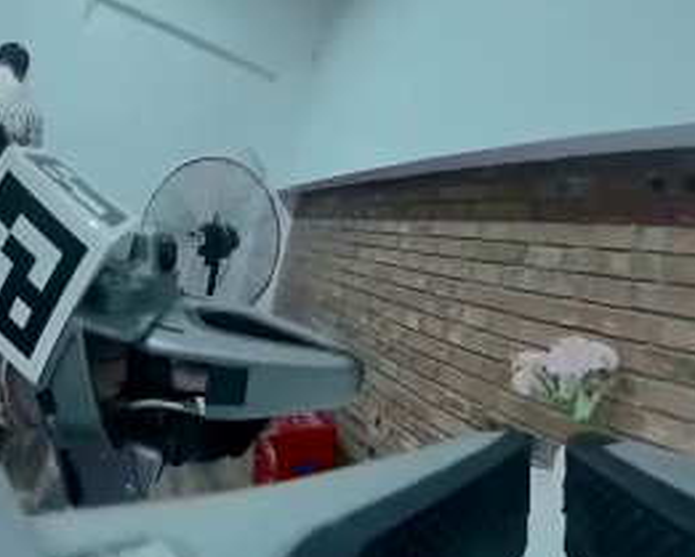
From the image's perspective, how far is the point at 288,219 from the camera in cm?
268.8

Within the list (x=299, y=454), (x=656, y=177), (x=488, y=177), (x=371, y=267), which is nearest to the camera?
(x=656, y=177)

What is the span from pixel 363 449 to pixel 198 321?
1.352m

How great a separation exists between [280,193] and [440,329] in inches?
68.58

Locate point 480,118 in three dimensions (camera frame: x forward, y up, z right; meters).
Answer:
(0.942, 0.410, 0.313)

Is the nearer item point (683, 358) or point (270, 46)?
point (683, 358)

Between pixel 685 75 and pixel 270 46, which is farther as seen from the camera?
pixel 270 46

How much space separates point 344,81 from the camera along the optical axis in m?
2.040

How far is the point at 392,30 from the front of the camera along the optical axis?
5.521 ft

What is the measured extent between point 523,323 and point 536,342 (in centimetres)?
6.1

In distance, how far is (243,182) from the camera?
7.276 ft

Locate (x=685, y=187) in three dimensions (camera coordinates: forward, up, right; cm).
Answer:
(53.8, 16.2, 60.2)

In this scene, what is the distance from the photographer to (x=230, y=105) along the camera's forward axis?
2584 mm

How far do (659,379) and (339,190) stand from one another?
1789mm

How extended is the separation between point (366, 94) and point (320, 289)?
2.995ft

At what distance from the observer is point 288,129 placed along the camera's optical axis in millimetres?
2753

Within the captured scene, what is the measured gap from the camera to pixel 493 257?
1002mm

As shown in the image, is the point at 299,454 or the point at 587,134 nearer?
the point at 587,134

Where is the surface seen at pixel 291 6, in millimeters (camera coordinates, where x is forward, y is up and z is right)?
(2624, 1817, -535)

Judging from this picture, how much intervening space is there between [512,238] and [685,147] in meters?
0.488

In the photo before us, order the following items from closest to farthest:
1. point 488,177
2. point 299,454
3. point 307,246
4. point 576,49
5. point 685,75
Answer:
point 685,75
point 576,49
point 488,177
point 299,454
point 307,246

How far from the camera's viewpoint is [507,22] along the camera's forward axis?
93.8 centimetres

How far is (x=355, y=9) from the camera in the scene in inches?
93.37
